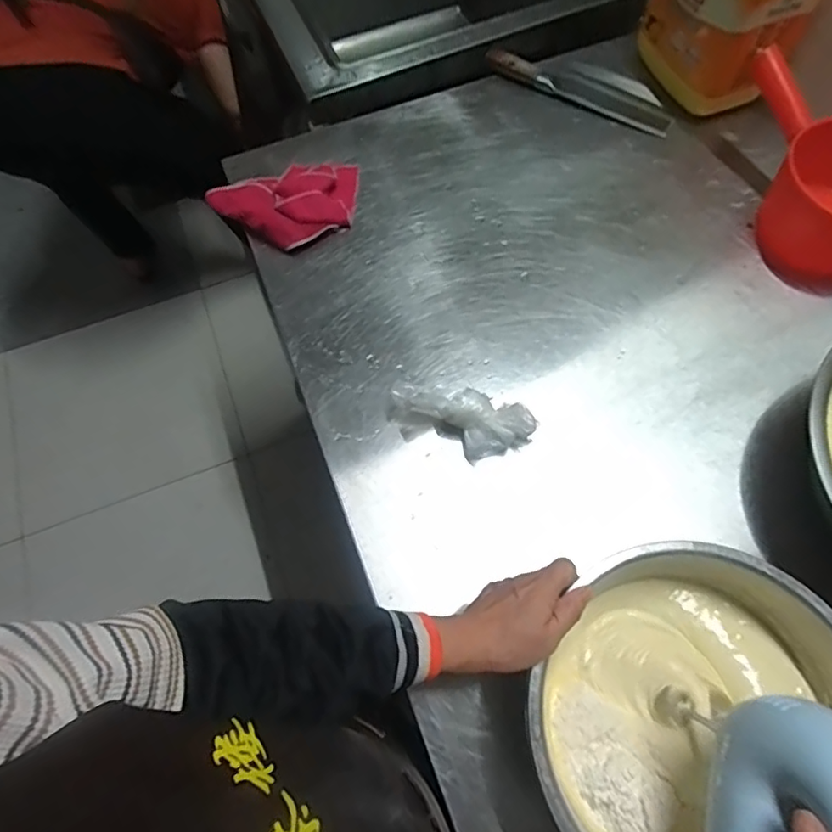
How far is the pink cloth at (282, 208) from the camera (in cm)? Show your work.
Edge pixels: (216, 213), (359, 170)
Physical span ≈ 21.1 cm
Span in pixels = sqrt((359 - 216)^2 + (213 - 170)^2) = 149 px
Focal length ≈ 540 px
Depth = focal length * physical span / span in pixels = 540 * 21.1 / 149 = 76.5 cm
